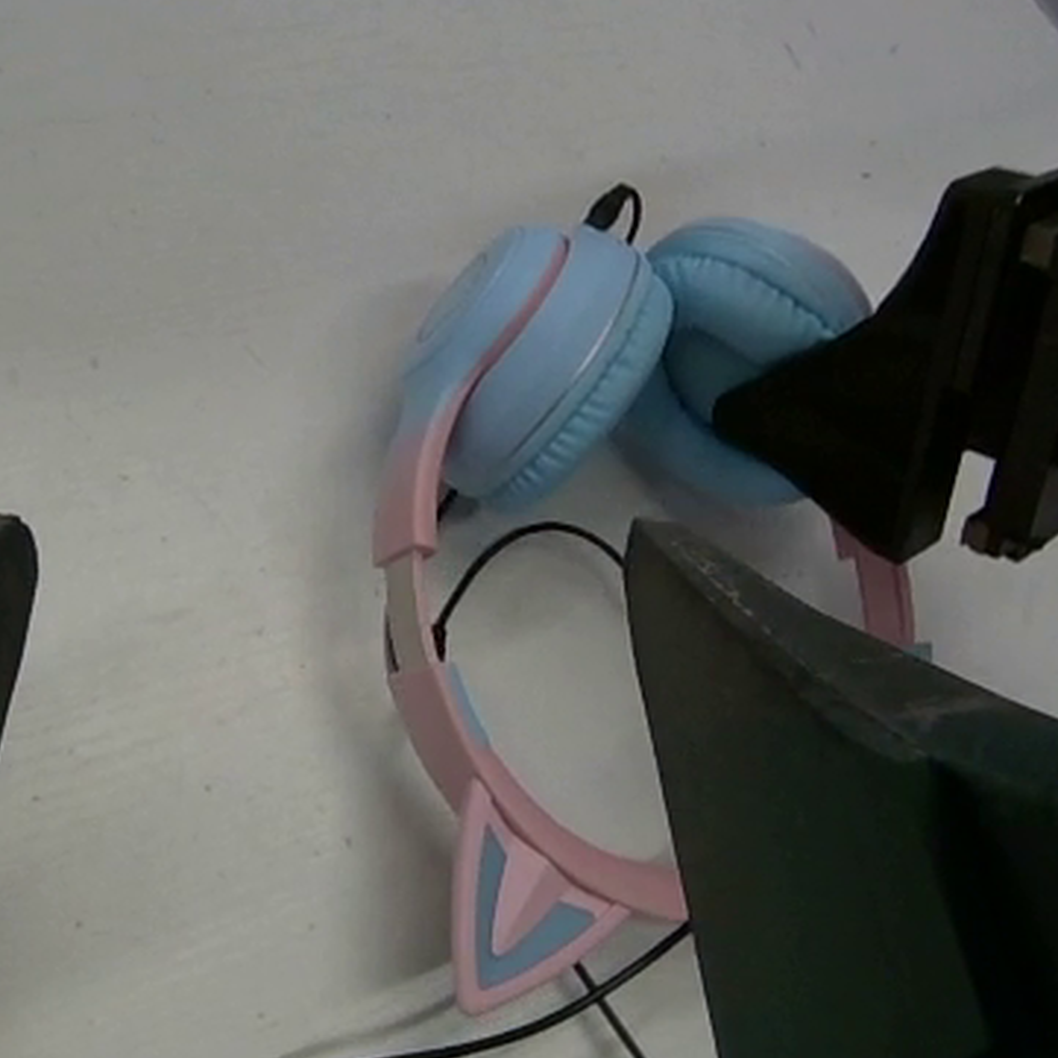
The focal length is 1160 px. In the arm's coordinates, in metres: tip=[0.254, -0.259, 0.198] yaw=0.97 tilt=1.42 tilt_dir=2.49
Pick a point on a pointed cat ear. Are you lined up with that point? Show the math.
Pointed cat ear: pixel (526, 924)
Going straight down, the gripper lands at: (128, 814)
Offset right in the picture ≈ 0.093 m
Offset up in the picture ≈ -0.027 m
Picture right, in the arm's axes = (cos(yaw), sin(yaw)) = (cos(0.97), sin(0.97)) = (0.565, 0.825)
Picture up, in the arm's axes = (-sin(yaw), cos(yaw)) = (-0.825, 0.565)
Move = offset right · picture right + offset up · picture up = 0.093 · (0.565, 0.825) + (-0.027) · (-0.825, 0.565) = (0.075, 0.061) m
New position = tip + move = (0.254, -0.259) + (0.075, 0.061) = (0.329, -0.198) m
Distance to move = √(0.075² + 0.061²) = 0.097 m
Lined up (within 0.02 m)? 0.097 ≥ 0.02, so no
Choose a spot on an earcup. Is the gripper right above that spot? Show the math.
Earcup: pixel (760, 294)
Going straight down, the gripper lands at: (128, 814)
Offset right in the picture ≈ 0.151 m
Offset up in the picture ≈ 0.135 m
Picture right, in the arm's axes = (cos(yaw), sin(yaw)) = (cos(0.97), sin(0.97)) = (0.565, 0.825)
Picture up, in the arm's axes = (-sin(yaw), cos(yaw)) = (-0.825, 0.565)
Move = offset right · picture right + offset up · picture up = 0.151 · (0.565, 0.825) + 0.135 · (-0.825, 0.565) = (-0.026, 0.201) m
New position = tip + move = (0.254, -0.259) + (-0.026, 0.201) = (0.228, -0.058) m
Distance to move = √((-0.026)² + 0.201²) = 0.203 m
Lined up (within 0.02 m)? 0.203 ≥ 0.02, so no
